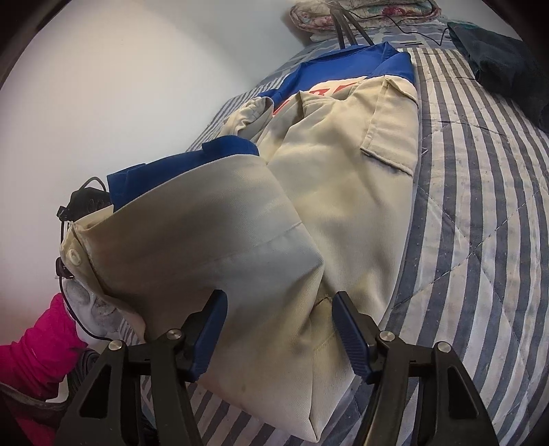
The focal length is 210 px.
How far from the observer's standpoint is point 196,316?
88mm

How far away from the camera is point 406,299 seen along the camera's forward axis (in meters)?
0.10

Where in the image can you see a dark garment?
(507, 55)

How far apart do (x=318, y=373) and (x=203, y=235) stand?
3.81 inches

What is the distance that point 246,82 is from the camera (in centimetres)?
68.4

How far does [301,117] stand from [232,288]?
21.5 cm

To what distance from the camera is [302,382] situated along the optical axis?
9.6 centimetres

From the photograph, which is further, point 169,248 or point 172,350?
point 169,248

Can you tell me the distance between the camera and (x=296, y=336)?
0.11m

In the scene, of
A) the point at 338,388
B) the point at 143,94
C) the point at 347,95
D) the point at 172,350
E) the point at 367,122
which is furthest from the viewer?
the point at 143,94

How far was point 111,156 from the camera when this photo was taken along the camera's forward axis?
1.448ft

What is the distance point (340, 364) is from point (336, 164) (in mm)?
144

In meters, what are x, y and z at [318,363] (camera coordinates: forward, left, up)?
(0.101, -0.024, -0.069)

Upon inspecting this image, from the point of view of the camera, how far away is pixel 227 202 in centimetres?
10.1

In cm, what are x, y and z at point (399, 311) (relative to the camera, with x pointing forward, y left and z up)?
(10.3, -7.3, -4.3)

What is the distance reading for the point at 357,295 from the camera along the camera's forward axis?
0.11 m

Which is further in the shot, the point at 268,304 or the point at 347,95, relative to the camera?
the point at 347,95

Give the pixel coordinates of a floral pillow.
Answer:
(360, 13)

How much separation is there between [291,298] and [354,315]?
4.1 cm
